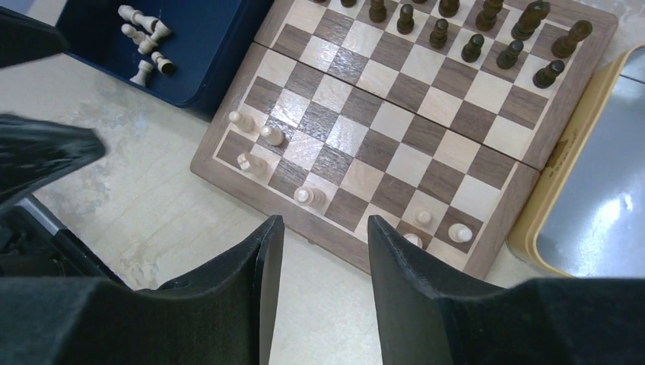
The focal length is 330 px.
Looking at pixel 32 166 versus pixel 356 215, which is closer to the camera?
pixel 32 166

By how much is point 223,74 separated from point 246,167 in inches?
4.10

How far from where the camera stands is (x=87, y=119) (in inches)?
15.24

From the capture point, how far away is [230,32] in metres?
0.299

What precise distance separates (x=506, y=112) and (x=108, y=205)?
42.0cm

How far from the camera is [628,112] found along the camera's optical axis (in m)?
0.283

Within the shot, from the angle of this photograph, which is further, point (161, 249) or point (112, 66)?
point (112, 66)

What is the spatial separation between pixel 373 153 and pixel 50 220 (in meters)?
0.382

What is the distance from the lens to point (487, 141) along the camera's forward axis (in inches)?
10.94

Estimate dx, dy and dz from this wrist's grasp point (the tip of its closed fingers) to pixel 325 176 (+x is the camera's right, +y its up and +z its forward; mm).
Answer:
(-1, 25, 152)

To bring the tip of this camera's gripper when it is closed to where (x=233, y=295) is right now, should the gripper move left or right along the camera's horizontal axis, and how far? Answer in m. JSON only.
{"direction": "left", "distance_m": 0.018}

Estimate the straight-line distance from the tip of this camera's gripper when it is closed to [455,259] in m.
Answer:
0.171

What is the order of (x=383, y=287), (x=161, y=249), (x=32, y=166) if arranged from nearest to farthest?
(x=383, y=287), (x=32, y=166), (x=161, y=249)

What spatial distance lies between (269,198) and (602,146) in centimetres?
29.8

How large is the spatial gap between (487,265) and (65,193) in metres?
0.460

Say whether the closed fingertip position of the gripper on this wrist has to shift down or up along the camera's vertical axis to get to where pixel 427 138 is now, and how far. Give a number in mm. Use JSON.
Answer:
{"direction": "up", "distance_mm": 59}

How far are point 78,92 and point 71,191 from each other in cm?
11.9

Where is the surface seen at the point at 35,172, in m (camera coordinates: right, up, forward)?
(-0.114, 0.006, 0.127)

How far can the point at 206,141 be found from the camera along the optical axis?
32.7 cm

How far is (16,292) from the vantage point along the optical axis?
0.109 feet

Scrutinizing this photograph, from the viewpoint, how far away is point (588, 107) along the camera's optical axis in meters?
0.253

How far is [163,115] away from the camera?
1.206ft

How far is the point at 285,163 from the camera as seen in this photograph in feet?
1.016

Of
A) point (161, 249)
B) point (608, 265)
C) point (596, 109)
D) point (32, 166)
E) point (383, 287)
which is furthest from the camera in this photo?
point (161, 249)

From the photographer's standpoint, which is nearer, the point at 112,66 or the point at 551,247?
the point at 551,247

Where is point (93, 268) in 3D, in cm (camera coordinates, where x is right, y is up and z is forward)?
(-26.1, -8.9, 36.3)

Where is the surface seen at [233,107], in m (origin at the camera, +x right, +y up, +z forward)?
(-0.094, 0.079, 0.324)
